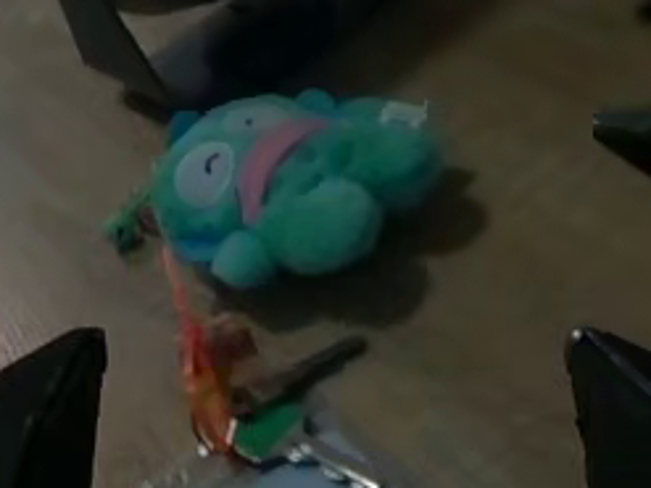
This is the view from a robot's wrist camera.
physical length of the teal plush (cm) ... 10.2
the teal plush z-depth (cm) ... 35.7
